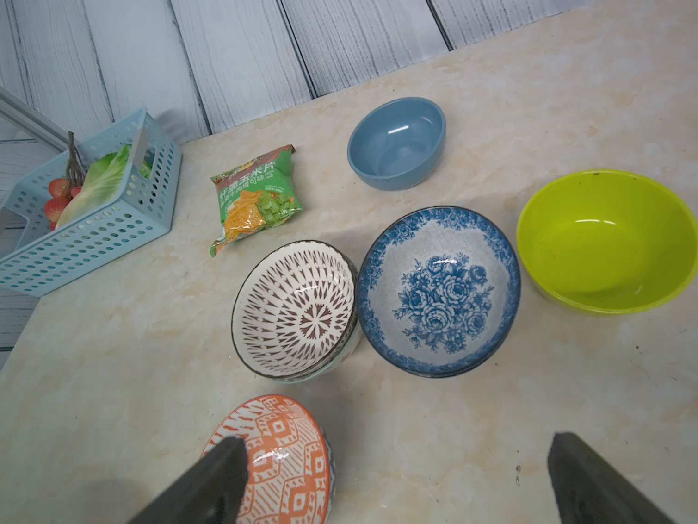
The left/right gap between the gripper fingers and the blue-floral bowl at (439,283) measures 3.7 cm to the right.
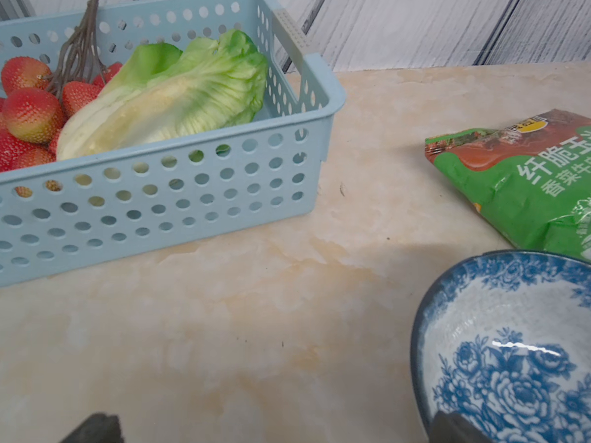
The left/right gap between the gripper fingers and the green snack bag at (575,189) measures 17.9 cm to the right.
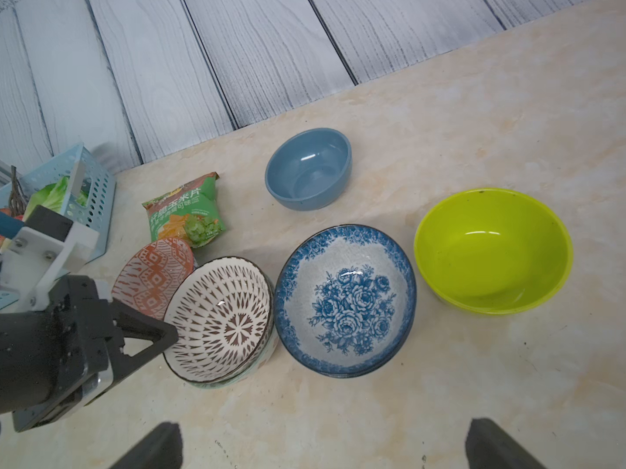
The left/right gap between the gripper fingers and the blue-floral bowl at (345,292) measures 2.2 cm to the right.
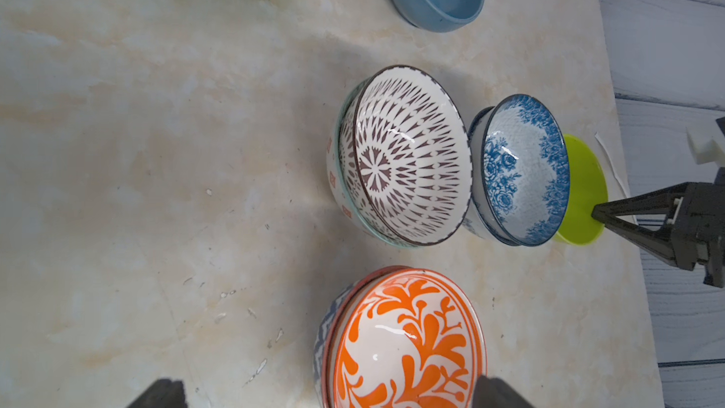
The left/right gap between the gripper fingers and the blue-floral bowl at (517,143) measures 18.7 cm to the right.
